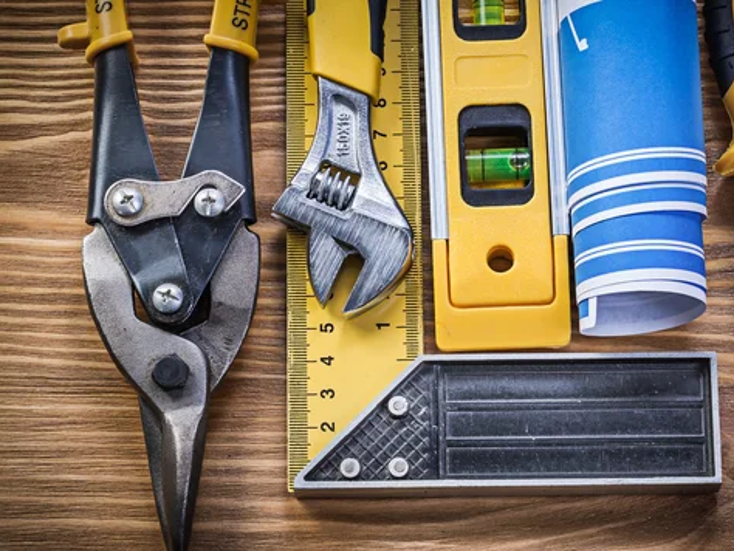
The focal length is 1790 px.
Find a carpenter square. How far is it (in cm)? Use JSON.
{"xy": [530, 427], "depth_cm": 54.1}
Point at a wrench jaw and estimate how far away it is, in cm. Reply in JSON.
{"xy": [346, 205], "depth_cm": 54.7}
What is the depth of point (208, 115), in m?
0.54
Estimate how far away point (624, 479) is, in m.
0.54
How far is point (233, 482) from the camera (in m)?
0.55
